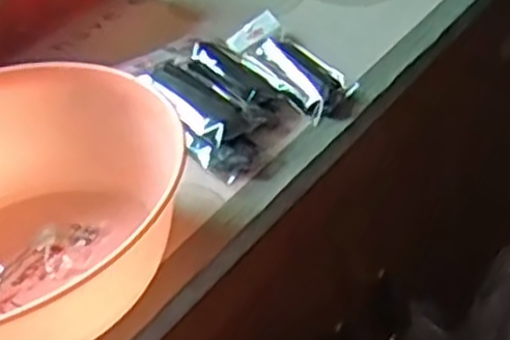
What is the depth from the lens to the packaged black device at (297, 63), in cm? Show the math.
Edge pixels: (243, 25), (339, 106)
True span parallel to the image plane: about 10.9 cm
Apparent span = sqrt((339 - 243)^2 + (106 - 25)^2) = 126 px
Focal length: about 770 px
Depth = focal length * true span / apparent span = 770 * 10.9 / 126 = 66.6 cm
